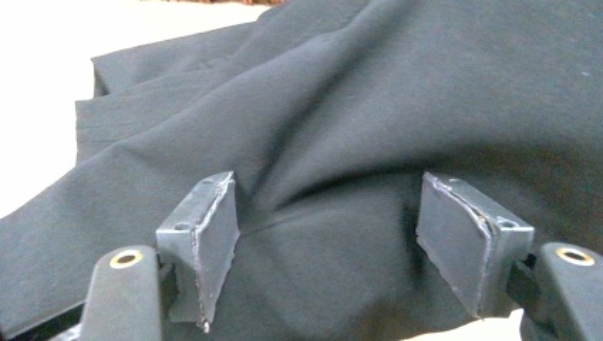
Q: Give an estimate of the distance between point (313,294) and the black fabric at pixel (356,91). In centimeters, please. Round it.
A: 7 cm
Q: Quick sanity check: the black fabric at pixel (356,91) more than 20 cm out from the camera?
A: no
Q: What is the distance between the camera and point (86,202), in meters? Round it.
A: 0.13 m
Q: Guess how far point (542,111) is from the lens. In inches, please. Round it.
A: 3 in
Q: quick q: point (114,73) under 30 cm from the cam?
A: yes
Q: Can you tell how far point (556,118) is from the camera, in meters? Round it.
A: 0.09 m
